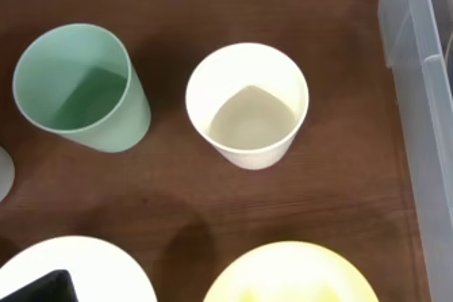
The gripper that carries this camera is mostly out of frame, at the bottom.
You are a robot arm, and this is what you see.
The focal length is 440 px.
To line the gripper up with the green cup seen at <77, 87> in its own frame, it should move 168 millimetres to the left and 43 millimetres down.
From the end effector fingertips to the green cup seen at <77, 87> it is 305 millimetres.
